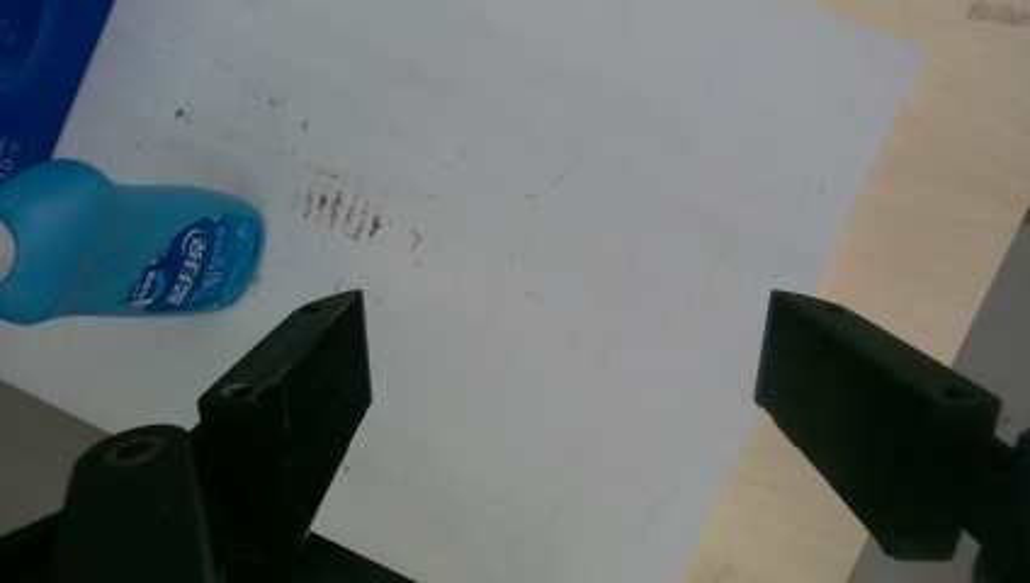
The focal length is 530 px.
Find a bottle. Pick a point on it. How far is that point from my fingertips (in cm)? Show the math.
Where the fingertips would meet: pixel (555, 321), depth ~ 11.2 cm
Bottle: pixel (115, 248), depth ~ 27.2 cm
Ahead = object depth - fingertip depth = 27.2 - 11.2 = 16.0 cm
Right of the fingertips ~ -21.6 cm
Down from the fingertips ~ -2.8 cm
Distance = sqrt(ahead**2 + right**2 + down**2) = sqrt(16.0**2 + (-21.6)**2 + (-2.8)**2) = 27.0 cm
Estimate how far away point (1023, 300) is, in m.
0.382
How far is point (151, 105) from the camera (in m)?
0.410
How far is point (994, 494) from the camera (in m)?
0.064
